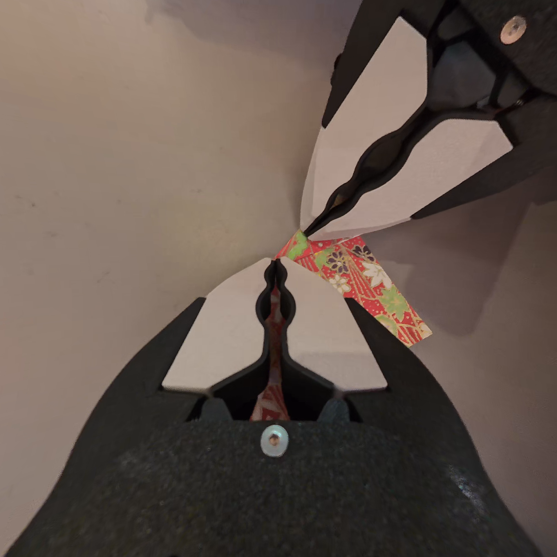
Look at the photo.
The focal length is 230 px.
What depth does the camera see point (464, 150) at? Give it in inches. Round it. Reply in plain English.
Measured from the camera, point (464, 150) is 4 inches away.

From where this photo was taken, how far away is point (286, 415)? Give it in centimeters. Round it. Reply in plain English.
Point (286, 415) lies at roughly 14 centimeters from the camera.

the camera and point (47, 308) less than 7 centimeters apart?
no

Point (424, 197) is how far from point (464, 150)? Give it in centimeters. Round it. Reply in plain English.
The distance separating point (464, 150) and point (424, 197) is roughly 2 centimeters.

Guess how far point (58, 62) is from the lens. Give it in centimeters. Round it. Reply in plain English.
Looking through the camera, point (58, 62) is about 16 centimeters away.

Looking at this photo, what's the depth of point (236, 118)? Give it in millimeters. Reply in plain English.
The z-distance from the camera to point (236, 118) is 158 millimeters.

